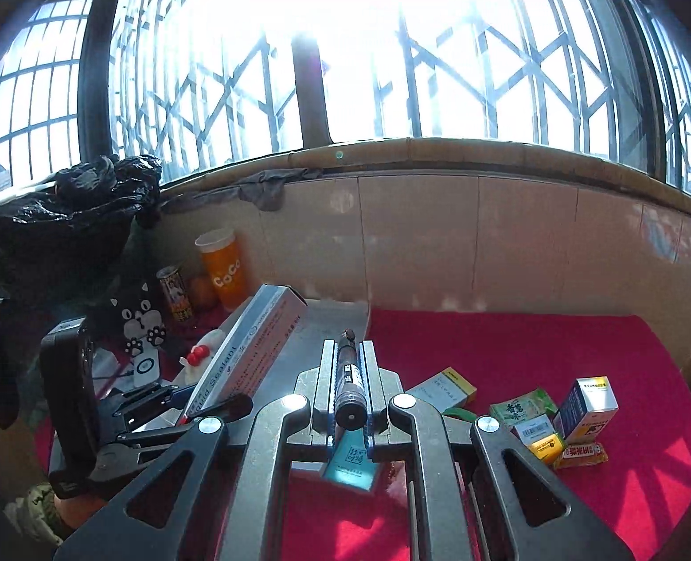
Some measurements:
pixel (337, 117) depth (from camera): 508 mm.
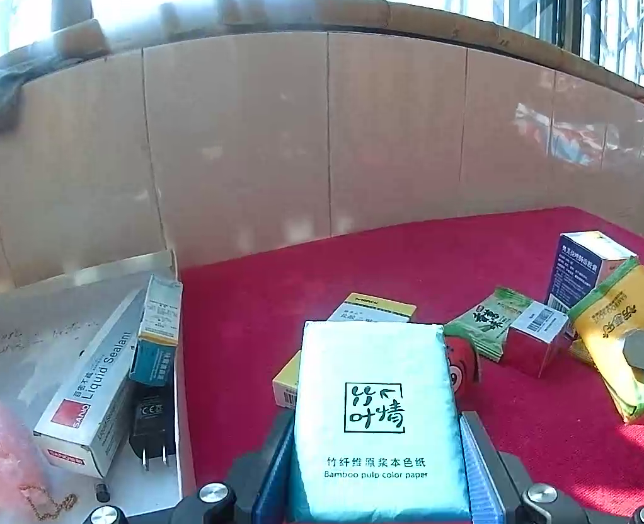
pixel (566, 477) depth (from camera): 161 mm.
